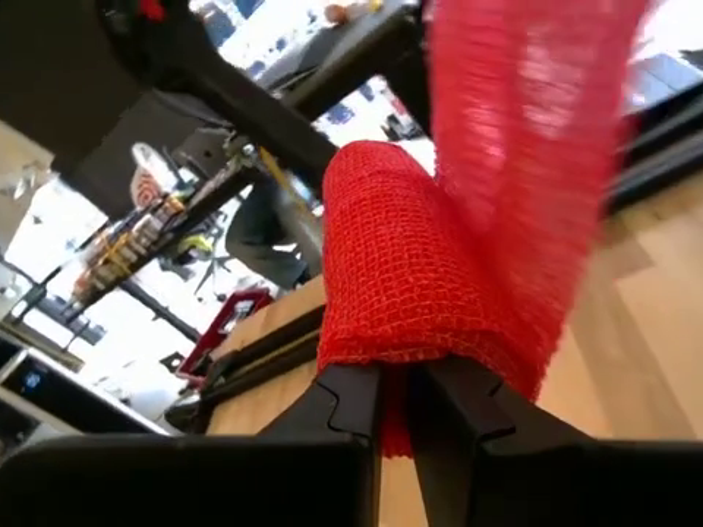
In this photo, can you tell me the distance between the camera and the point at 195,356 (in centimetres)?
254.5

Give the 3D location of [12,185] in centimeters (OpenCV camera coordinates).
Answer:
(-262.4, -60.6, 359.3)

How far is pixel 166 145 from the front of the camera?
3279 mm

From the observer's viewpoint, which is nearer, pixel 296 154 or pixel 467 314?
pixel 467 314

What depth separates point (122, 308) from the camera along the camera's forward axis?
13.199 ft

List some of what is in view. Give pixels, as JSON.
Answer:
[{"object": "red mesh bandage", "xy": [457, 249]}]

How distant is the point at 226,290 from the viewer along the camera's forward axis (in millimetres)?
3434

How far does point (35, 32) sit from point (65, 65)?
231 mm

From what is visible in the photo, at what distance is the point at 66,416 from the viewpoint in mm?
1496

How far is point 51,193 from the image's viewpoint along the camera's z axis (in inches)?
141.56

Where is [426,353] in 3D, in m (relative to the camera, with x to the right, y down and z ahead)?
(0.014, 0.017, 0.087)

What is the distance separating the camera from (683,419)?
289mm

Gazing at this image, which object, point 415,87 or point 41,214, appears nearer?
point 415,87

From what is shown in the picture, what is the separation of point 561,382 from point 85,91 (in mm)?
3631

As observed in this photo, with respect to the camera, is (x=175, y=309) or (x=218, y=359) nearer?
(x=218, y=359)

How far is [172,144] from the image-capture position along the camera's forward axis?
3.268 m

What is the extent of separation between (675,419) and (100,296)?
2509 millimetres

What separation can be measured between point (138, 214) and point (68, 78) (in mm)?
1530
